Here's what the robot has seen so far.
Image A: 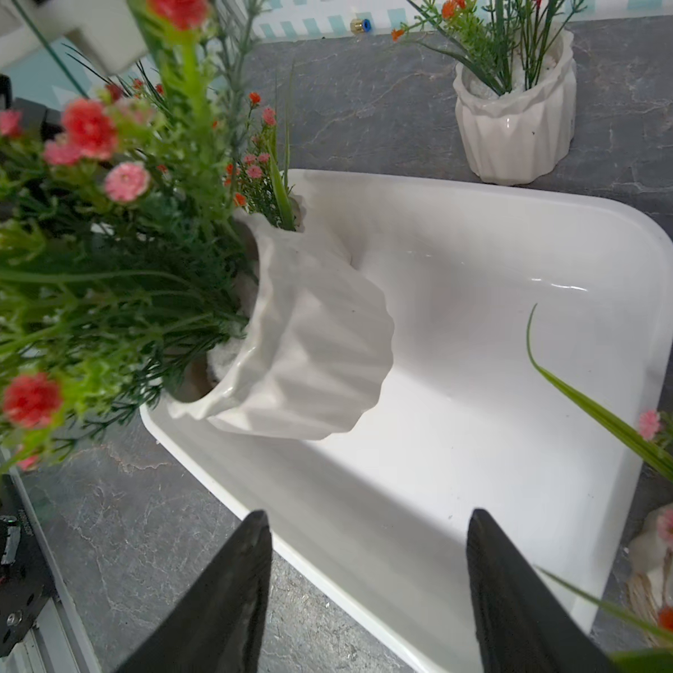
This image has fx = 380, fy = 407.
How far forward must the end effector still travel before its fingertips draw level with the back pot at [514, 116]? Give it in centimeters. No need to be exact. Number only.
25
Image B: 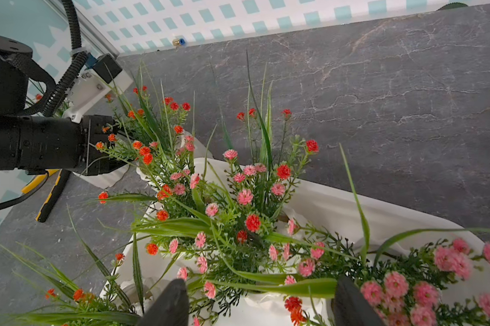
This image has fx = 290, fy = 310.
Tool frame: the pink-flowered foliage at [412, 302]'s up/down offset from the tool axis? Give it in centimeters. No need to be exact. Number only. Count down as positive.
4
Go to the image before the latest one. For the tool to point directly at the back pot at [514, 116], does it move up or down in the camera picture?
up
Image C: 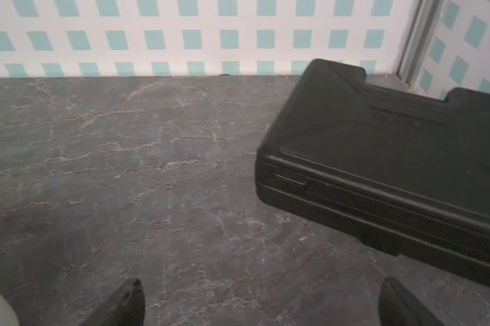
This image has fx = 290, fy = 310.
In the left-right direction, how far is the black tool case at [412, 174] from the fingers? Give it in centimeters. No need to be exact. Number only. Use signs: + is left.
-11
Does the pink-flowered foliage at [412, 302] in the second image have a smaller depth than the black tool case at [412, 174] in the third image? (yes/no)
yes
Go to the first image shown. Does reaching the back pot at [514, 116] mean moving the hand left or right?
right
